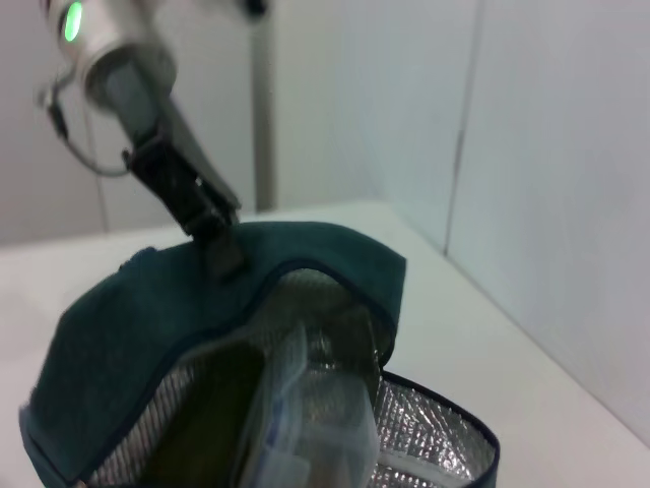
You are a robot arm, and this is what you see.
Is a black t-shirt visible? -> nope
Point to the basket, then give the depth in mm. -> not visible
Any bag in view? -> yep
